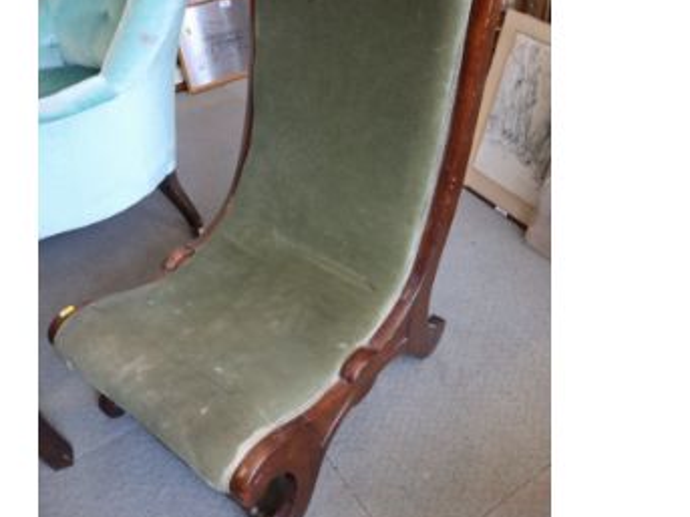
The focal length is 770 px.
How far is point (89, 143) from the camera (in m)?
1.595
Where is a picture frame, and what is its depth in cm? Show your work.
Location: (515, 119)
Opposite edges: (507, 214), (526, 15)
Size in the image = √((526 - 507)² + (214 - 15)²) = 200 px
Physical size ≈ 46.2 cm
Distance = focal length · physical size / size in the image = 770 · 46.2 / 200 = 177.9 cm
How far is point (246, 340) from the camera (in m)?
1.204
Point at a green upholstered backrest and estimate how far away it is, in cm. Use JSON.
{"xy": [359, 57], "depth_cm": 120.6}
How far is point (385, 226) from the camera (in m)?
1.251
